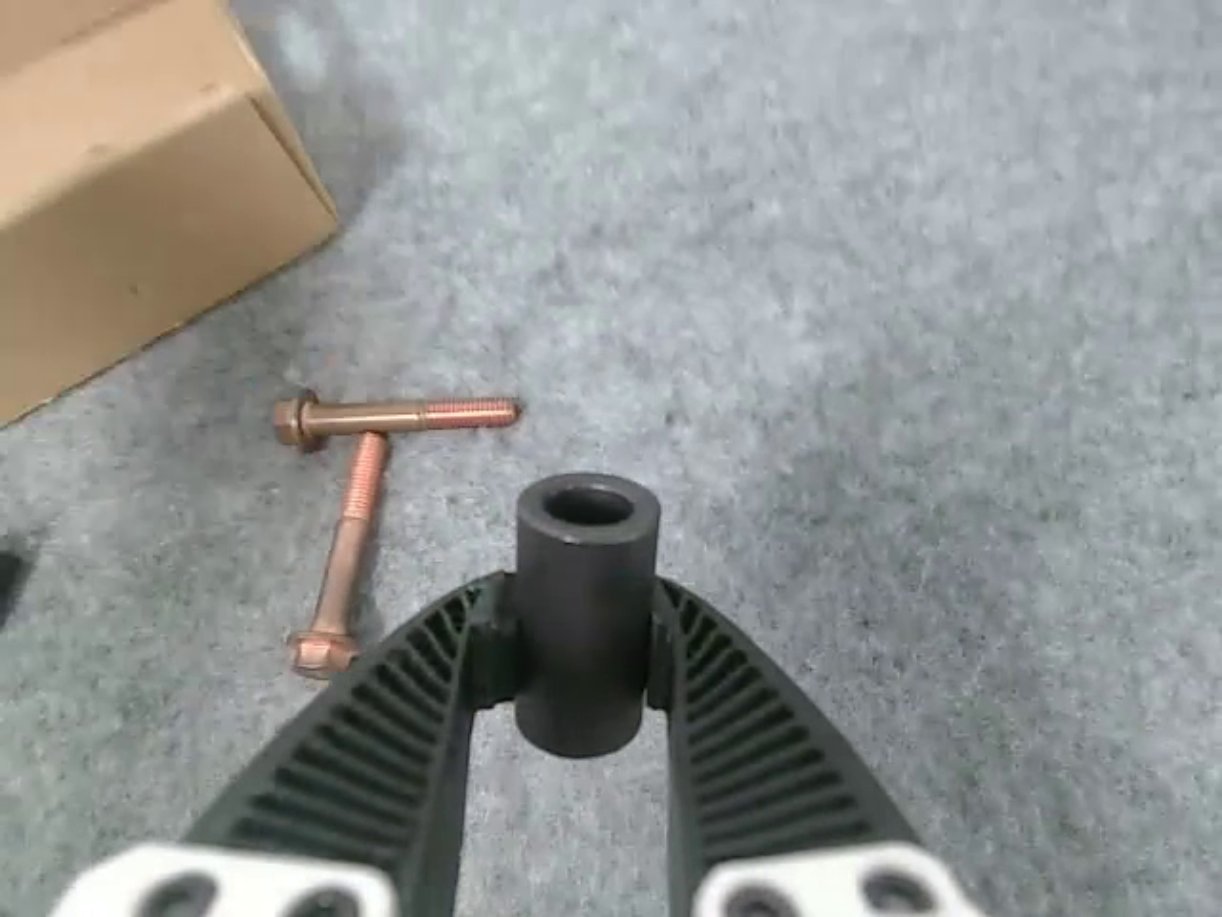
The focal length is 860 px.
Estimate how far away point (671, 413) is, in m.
0.266
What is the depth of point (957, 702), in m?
0.220
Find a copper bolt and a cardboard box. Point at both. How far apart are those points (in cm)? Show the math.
Copper bolt: pixel (308, 421), depth ≈ 27.2 cm
Cardboard box: pixel (159, 180), depth ≈ 26.2 cm
Gap across the image ≈ 8.3 cm
Depth gap = 27.2 - 26.2 = 1.0 cm
Distance = √(gap across the image² + depth gap²) = √(8.3² + 1.0²) = 8.4 cm
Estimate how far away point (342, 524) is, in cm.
25.7
